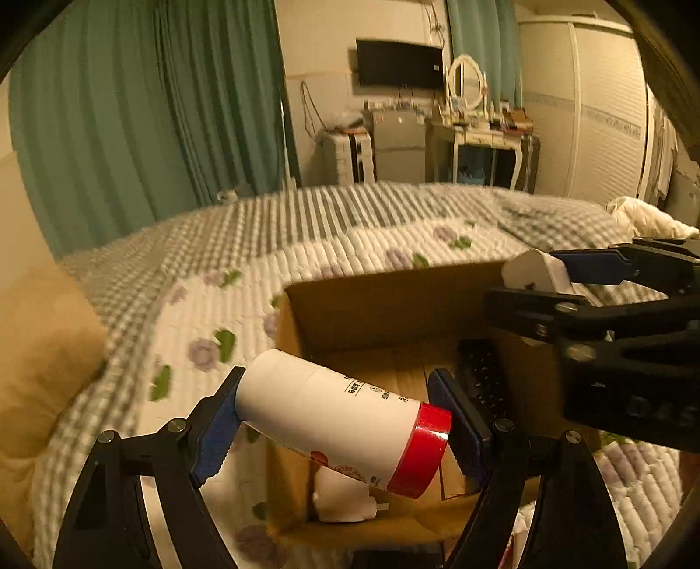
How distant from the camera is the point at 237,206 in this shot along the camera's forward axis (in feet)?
1.747

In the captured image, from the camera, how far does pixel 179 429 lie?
67 millimetres

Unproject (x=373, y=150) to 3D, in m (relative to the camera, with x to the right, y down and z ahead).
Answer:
(0.239, -1.041, 1.663)

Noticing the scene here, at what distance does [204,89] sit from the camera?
4.662ft

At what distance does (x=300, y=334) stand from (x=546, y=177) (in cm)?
264.6

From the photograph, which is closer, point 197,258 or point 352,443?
point 352,443

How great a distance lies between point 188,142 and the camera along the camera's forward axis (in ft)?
5.327

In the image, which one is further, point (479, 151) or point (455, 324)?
point (479, 151)

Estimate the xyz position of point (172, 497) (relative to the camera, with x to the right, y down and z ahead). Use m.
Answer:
(-0.040, 0.048, 0.042)

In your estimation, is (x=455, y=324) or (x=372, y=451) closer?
(x=372, y=451)

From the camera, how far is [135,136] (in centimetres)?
98.9

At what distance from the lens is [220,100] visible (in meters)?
1.511

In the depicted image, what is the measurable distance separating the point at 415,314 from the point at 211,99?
228.7 cm

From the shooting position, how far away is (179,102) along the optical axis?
138.9cm

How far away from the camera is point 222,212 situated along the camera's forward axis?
0.522 metres

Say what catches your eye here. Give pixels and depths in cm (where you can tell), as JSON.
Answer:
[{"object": "red cap", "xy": [420, 451], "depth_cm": 7.1}, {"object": "black remote", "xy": [481, 381], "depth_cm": 23.3}, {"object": "tan pillow", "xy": [40, 350]}]

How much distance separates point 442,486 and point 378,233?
36.0 cm

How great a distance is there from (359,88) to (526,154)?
5.018 ft
